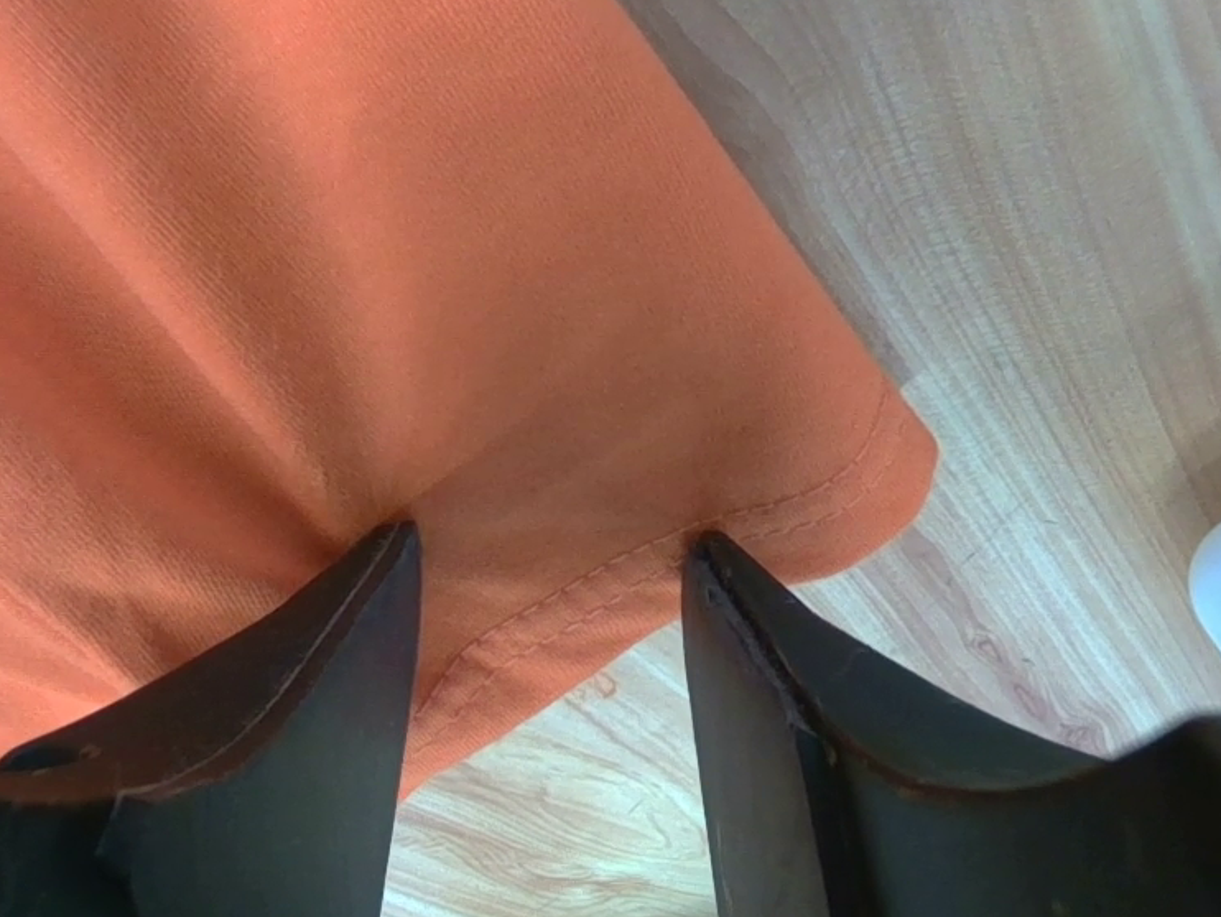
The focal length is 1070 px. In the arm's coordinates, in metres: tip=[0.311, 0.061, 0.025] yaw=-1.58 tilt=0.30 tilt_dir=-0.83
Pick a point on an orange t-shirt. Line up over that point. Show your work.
Orange t-shirt: pixel (7, 209)
Where the gripper would land: (535, 514)
Offset right in the picture ≈ -0.056 m
Offset up in the picture ≈ 0.053 m
Picture right, in the arm's axes = (cos(yaw), sin(yaw)) = (cos(-1.58), sin(-1.58)) = (-0.009, -1.000)
Picture up, in the arm's axes = (-sin(yaw), cos(yaw)) = (1.000, -0.009)
Move = offset right × picture right + offset up × picture up = -0.056 × (-0.009, -1.000) + 0.053 × (1.000, -0.009) = (0.054, 0.056) m
New position = tip + move = (0.311, 0.061) + (0.054, 0.056) = (0.365, 0.117) m
Distance to move = √(0.054² + 0.056²) = 0.078 m
Already lined up (within 0.02 m)? 0.078 ≥ 0.02, so no
